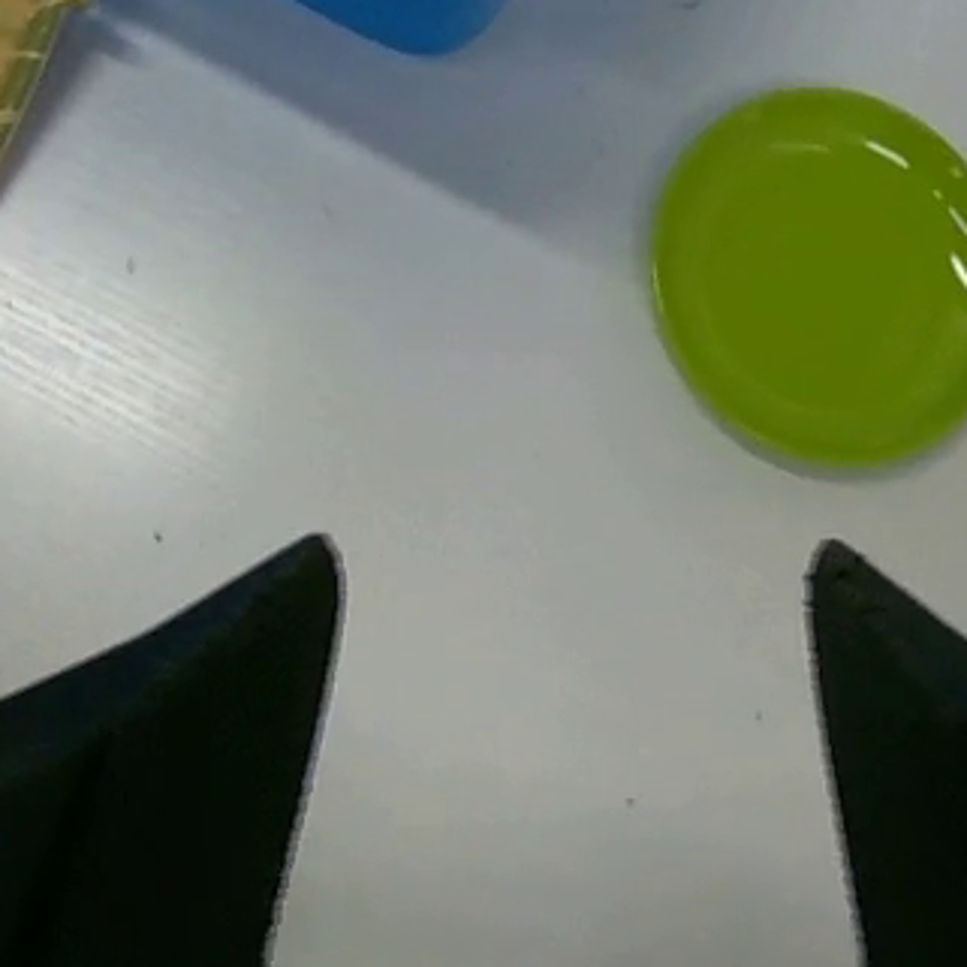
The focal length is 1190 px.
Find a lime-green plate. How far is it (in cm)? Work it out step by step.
Location: (826, 251)
Opposite edges: (832, 91), (832, 462)
Size in the image = 462 - 91 = 371 px
Real size ≈ 14.9 cm
Depth = focal length · real size / size in the image = 1190 · 14.9 / 371 = 47.8 cm
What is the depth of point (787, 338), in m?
0.461
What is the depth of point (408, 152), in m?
0.443
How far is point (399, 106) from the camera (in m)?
0.445
